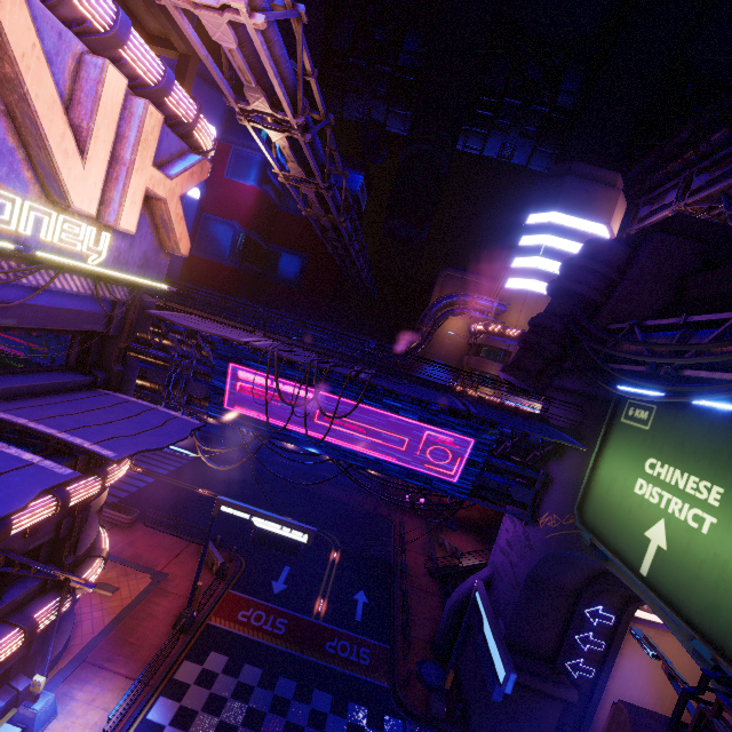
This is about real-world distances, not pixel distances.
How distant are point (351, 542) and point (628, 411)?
25476 mm

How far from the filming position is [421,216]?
52500 millimetres

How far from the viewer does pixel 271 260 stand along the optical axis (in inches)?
2117

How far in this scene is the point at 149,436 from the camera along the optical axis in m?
10.3

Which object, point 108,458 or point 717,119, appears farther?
point 717,119

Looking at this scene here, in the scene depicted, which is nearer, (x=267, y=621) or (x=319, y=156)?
(x=319, y=156)

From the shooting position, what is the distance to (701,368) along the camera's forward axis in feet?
42.1

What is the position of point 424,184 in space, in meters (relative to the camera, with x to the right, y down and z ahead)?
(8.39, -25.82, 52.12)

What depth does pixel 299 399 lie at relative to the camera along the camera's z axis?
59.5 feet

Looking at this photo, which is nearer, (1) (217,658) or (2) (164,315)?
(2) (164,315)

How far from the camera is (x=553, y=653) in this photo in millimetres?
18062

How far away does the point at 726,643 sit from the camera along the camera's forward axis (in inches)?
315

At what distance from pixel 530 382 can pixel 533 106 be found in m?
60.6

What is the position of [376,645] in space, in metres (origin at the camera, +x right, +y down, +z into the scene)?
(0.65, 16.71, 21.88)

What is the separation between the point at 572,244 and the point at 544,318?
89.6ft

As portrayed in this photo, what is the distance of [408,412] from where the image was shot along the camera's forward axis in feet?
57.1

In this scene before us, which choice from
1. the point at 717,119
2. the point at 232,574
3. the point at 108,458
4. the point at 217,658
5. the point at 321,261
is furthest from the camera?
the point at 321,261

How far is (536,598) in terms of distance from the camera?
18.0m

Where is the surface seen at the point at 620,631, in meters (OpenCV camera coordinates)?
(12.16, 12.70, 17.48)

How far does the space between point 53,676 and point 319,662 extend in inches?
464

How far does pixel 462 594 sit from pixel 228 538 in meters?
17.1

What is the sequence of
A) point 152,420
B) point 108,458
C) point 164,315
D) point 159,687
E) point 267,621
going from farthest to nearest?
point 267,621 → point 159,687 → point 164,315 → point 152,420 → point 108,458

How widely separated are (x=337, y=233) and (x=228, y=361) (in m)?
15.1
